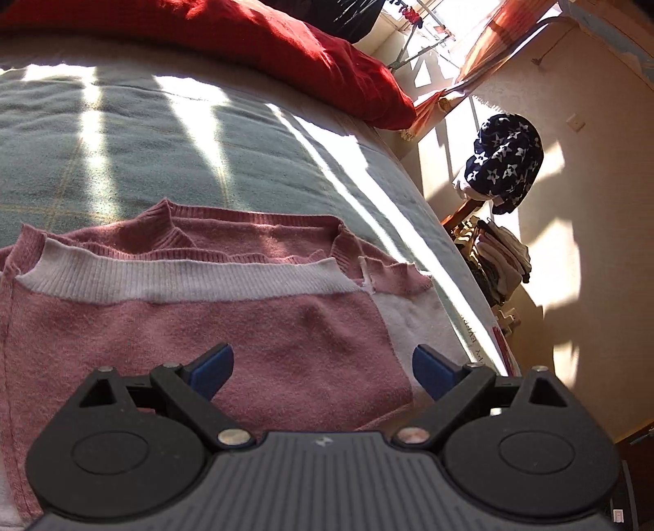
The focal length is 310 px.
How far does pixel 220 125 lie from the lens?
1.138 feet

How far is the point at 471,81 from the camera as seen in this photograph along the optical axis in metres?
1.456

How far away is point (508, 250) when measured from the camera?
1.042 metres

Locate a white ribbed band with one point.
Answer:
(184, 282)

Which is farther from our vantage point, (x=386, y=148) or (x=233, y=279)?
(x=386, y=148)

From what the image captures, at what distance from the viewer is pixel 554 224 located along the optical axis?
4.005 feet

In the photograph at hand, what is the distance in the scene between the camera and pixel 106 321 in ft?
0.453

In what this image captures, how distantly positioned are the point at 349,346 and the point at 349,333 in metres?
0.012

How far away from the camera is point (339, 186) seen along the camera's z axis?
44.9 cm

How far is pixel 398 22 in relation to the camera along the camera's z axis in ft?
5.941

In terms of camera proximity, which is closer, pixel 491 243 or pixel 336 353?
pixel 336 353

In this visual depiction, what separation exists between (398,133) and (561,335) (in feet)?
5.404

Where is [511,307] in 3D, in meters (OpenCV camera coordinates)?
(1.016, 0.172, 1.415)

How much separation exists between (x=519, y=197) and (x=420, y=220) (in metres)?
0.744

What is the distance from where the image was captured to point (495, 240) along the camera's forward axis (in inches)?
41.57

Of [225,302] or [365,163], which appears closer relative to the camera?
[225,302]

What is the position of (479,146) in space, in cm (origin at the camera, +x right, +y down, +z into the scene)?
(60.8, -50.4, 100.0)

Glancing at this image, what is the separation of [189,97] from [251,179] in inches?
7.13
